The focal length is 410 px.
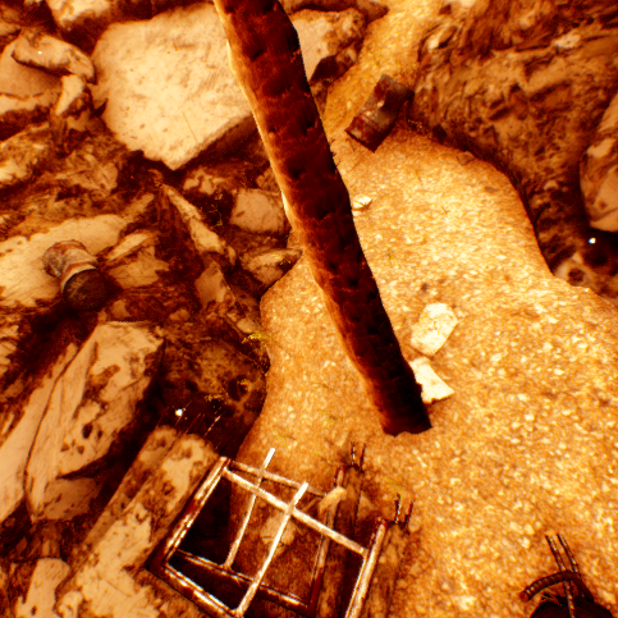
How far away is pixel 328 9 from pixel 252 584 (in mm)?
7863

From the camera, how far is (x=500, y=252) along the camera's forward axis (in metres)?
4.14

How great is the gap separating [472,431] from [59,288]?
486 centimetres

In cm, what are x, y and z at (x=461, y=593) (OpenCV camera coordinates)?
(99, 186, 294)

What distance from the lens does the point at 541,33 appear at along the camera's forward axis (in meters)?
4.35

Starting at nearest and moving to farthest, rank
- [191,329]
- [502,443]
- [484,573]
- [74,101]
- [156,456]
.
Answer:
[484,573] < [502,443] < [156,456] < [191,329] < [74,101]

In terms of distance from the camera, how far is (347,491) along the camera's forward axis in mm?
3330

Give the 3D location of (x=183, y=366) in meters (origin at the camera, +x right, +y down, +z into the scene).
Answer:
(-1.34, 0.59, 4.32)

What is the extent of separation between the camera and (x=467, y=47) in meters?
4.85

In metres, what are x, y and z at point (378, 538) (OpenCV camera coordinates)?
(0.46, 1.57, 3.01)

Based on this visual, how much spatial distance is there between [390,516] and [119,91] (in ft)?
24.8

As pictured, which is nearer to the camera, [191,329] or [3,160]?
[191,329]

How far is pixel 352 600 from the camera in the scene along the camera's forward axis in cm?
278

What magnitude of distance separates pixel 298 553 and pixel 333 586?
0.63 meters

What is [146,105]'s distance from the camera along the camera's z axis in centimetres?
650

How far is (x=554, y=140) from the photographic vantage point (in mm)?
4163

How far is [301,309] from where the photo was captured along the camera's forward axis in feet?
15.4

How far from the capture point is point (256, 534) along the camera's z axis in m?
3.75

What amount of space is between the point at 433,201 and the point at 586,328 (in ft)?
7.37

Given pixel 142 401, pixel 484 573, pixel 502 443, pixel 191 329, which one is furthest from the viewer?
pixel 191 329

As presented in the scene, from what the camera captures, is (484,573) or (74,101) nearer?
(484,573)

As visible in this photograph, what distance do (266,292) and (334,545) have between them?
9.77 ft

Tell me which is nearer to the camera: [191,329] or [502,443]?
[502,443]
